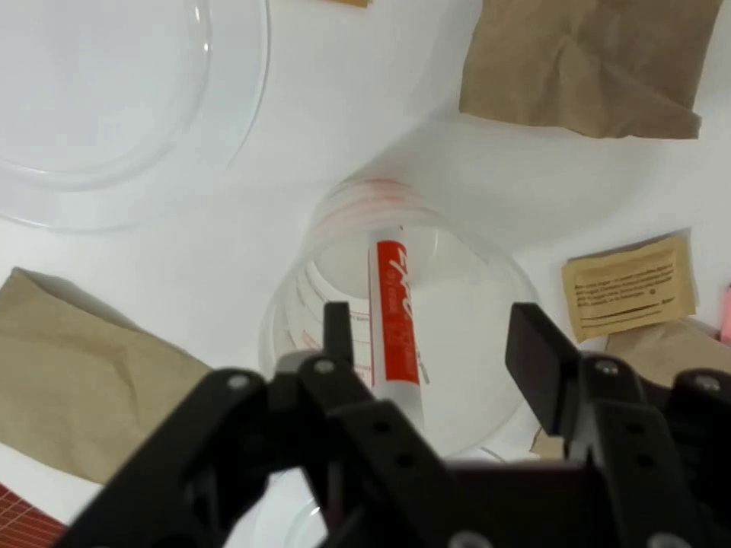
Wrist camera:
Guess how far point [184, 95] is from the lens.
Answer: Around 24.3 centimetres.
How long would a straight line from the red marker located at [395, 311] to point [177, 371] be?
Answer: The distance is about 13.6 centimetres.
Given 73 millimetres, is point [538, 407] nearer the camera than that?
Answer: No.
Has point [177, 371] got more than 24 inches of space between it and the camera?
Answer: No.
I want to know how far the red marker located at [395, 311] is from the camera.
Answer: Maybe 22.5 centimetres.
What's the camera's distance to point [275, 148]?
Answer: 25.6 centimetres.
